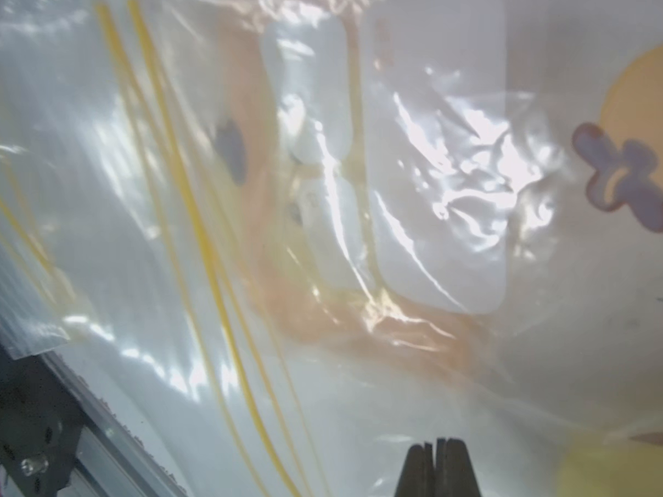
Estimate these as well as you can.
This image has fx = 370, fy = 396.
What's the depth to the surface at (650, 40)?
(A) 2.7 inches
(B) 4.5 inches
Answer: (A)
i need the depth for the surface at (192, 436)
(A) 3.8 inches
(B) 31.8 inches
(C) 15.7 inches
(D) 7.8 inches
Answer: (D)
How much farther into the scene does the surface at (101, 456) lie than the surface at (571, 50)?
(A) 6.4 inches
(B) 13.4 inches
Answer: (A)
Tell me if the surface at (330, 480) is beyond 14 inches from the camera.
(A) No
(B) Yes
Answer: (A)
is the surface at (636, 185) behind the surface at (114, 408) depth-wise
(A) No
(B) Yes
Answer: (A)
distance the surface at (330, 480) and the surface at (192, 436)
(A) 8.4 inches
(B) 13.9 inches
(C) 5.1 inches
(D) 3.1 inches
Answer: (D)
Estimate the true distance between the surface at (571, 50) and the surface at (650, 40). Report lengths in inches.
Answer: 0.6 inches.
